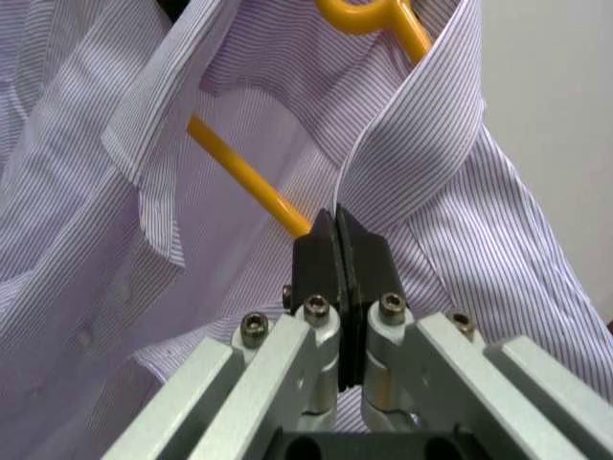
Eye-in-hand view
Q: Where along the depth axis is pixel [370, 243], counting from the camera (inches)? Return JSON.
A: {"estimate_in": 4.5}
